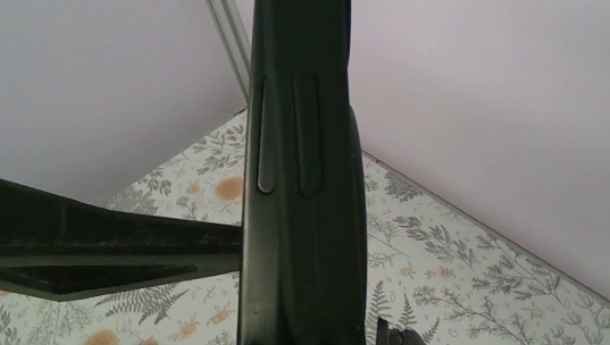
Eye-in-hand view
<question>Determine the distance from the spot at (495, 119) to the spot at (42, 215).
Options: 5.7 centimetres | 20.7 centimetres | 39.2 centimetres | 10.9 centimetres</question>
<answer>39.2 centimetres</answer>
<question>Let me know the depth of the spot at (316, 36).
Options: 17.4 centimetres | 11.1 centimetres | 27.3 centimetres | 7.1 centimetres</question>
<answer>7.1 centimetres</answer>
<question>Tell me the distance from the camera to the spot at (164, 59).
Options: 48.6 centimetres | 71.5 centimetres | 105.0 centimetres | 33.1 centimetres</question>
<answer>71.5 centimetres</answer>
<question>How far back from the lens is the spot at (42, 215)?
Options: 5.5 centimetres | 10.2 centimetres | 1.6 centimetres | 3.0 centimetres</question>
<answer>10.2 centimetres</answer>
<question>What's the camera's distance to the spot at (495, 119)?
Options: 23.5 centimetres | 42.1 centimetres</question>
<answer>42.1 centimetres</answer>
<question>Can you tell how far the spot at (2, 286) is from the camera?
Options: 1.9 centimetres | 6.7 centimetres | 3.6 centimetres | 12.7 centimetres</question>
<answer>12.7 centimetres</answer>
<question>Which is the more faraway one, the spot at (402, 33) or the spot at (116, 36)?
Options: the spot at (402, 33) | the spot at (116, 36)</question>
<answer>the spot at (116, 36)</answer>
